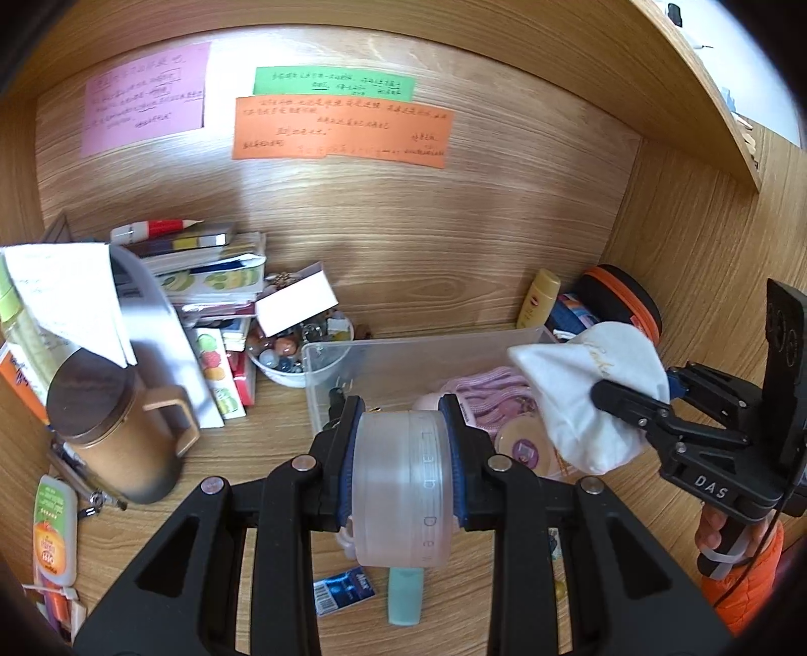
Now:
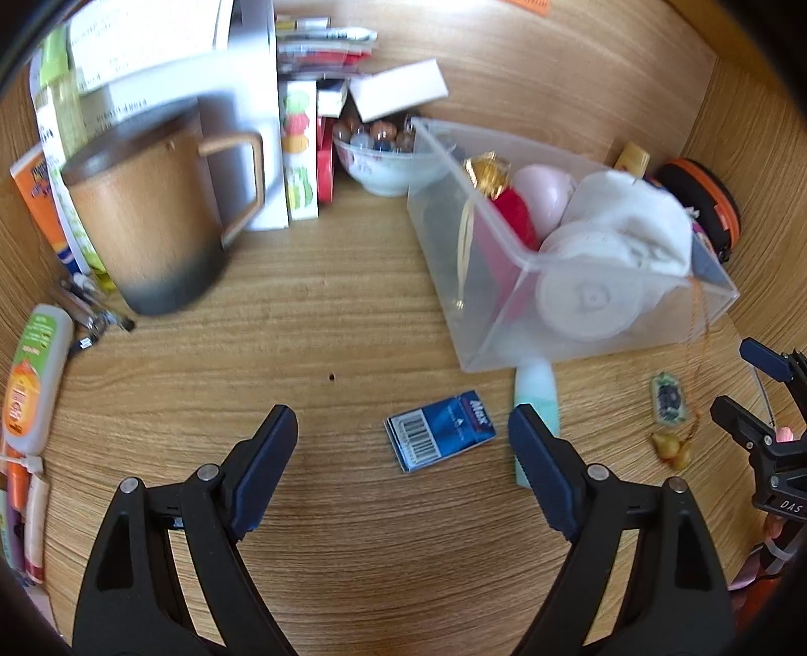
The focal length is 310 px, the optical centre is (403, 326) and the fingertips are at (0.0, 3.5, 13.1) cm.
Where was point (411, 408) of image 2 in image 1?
[317, 578]
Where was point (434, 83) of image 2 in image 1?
[323, 295]
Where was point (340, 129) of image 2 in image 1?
[251, 345]
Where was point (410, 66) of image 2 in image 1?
[301, 281]
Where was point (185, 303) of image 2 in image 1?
[161, 497]
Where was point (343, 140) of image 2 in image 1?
[255, 355]
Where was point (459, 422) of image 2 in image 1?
[349, 588]
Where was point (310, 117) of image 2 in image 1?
[221, 354]
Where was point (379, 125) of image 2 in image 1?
[280, 342]
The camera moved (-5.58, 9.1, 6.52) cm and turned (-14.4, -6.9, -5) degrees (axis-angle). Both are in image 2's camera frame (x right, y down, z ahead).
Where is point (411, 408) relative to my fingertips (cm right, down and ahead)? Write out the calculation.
Same point in image 1: (317, 578)
Lens distortion: too large to triangulate
Depth ≈ 14.6 cm
Right of the camera = (x - centre x) × depth / focal length = (411 - 403) × 14.6 / 310 = 0.4 cm
Down from the camera = (y - centre y) × depth / focal length = (408 - 326) × 14.6 / 310 = 3.9 cm
From the fingertips = (right, down, depth) - fingertips = (0.4, 3.9, 14.6) - (0.0, 3.5, 13.1) = (0.4, 0.4, 1.5) cm
Between the fingers? maybe
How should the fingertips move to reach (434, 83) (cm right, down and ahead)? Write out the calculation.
Same point in image 1: (323, 295)
Lens distortion: too large to triangulate
Depth ≈ 18.3 cm
Right of the camera ≈ 2.4 cm
Down from the camera ≈ -18.6 cm
From the fingertips = (right, down, depth) - fingertips = (2.4, -18.6, 18.3) - (0.0, 3.5, 13.1) = (2.4, -22.1, 5.2) cm
Between the fingers? no
